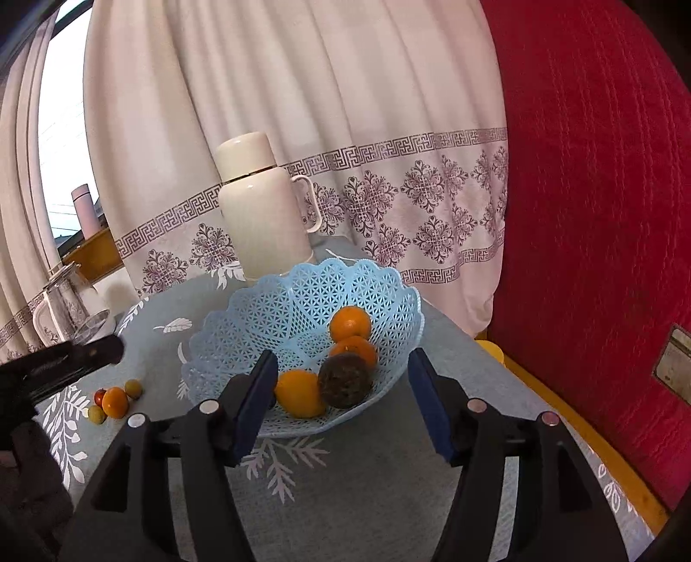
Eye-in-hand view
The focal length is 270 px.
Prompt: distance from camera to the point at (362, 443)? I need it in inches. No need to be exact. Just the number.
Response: 6

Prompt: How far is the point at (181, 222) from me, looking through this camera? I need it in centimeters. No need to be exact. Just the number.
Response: 54

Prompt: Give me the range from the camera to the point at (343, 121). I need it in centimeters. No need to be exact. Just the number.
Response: 51

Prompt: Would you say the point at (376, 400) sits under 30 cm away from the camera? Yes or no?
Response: Yes

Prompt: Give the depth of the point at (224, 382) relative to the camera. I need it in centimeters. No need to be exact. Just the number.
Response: 21

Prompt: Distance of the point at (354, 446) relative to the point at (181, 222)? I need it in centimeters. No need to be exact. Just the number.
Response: 61

